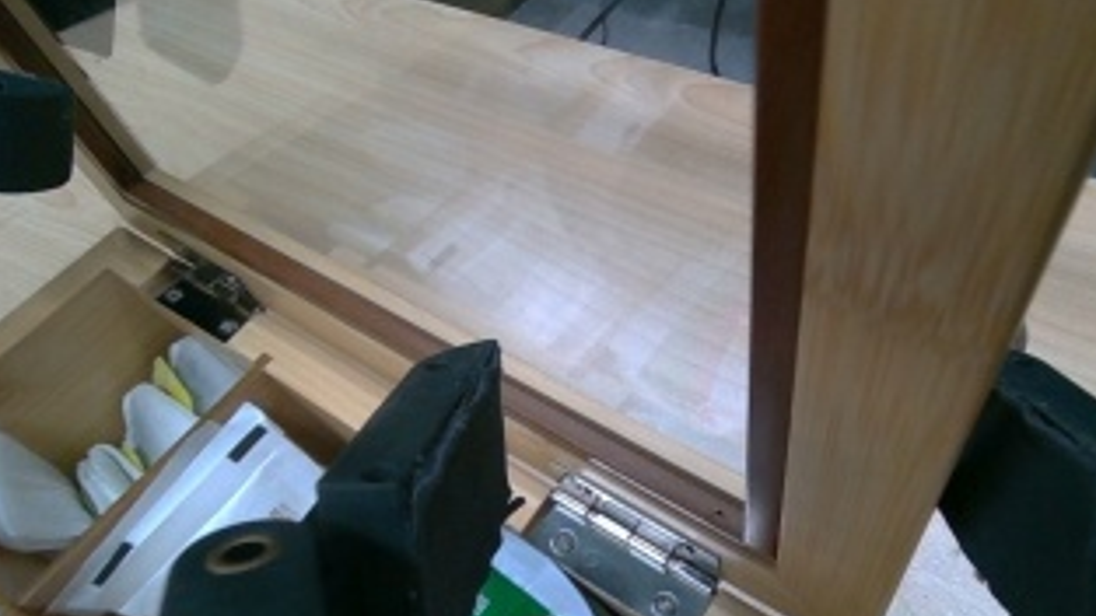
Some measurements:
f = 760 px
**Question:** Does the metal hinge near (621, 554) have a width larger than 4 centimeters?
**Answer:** No

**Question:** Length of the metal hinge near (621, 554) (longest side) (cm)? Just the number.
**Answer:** 3.7

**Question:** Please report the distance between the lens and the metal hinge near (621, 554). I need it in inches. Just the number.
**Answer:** 5.7

